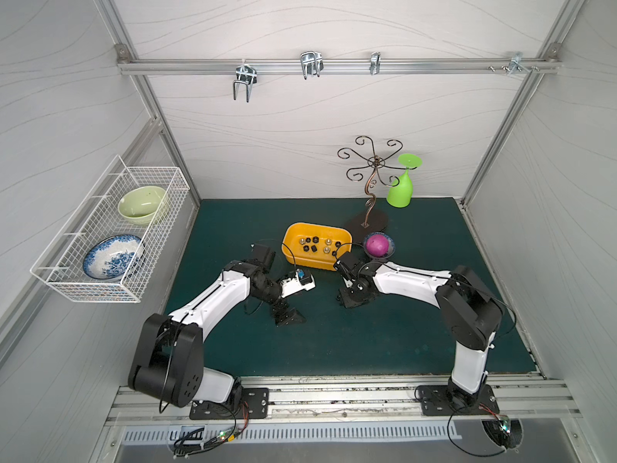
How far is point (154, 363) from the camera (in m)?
0.444
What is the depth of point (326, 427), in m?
0.721
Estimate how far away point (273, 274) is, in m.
0.746
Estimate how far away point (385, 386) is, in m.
0.785
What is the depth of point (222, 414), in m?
0.684
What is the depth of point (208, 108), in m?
0.929
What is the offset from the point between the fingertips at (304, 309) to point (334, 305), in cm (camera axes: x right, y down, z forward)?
9.1, 2.1, 11.6
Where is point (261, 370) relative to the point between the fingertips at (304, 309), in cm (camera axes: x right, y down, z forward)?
-12.2, 17.2, -1.2
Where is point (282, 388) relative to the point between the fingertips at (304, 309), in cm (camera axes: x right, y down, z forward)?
-5.9, 21.1, -3.3
